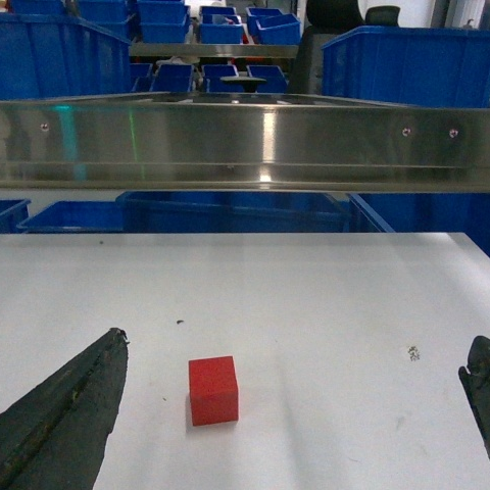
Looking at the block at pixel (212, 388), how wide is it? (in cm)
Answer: Something like 3.4 centimeters.
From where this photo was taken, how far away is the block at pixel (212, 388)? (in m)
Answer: Its depth is about 0.292 meters.
